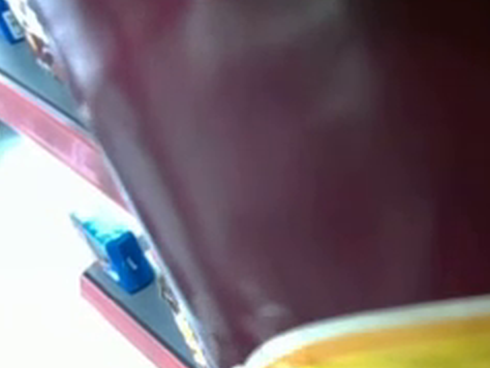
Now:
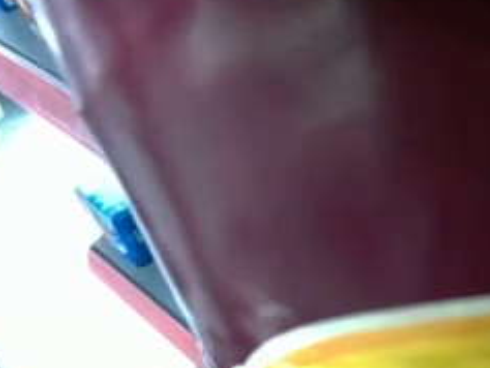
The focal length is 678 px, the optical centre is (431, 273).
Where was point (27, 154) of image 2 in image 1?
[22, 174]
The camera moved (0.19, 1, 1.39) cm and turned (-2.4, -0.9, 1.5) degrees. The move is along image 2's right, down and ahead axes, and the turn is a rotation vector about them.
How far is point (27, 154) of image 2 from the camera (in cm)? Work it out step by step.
Same point in image 1: (22, 174)
Lens distortion: small
Corrected for the turn = (22, 174) rotated by (2.4, 0.9, -1.5) degrees = (31, 156)
Disparity in x = 31 - 27 = 4 px, too small to triangulate
Depth ≈ 221.2 cm
